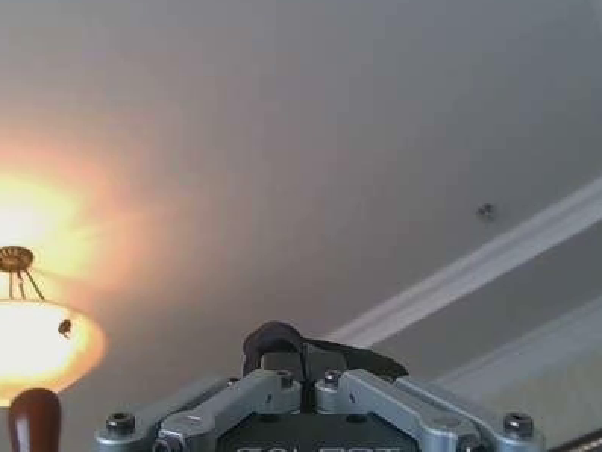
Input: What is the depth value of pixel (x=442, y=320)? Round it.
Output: It's roughly 3.0 m from the lens.
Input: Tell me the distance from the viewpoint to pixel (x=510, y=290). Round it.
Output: 3.0 m or so.
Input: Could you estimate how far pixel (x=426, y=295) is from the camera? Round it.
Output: About 2.9 m.
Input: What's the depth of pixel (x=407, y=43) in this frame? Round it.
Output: I'd estimate 1.7 m.
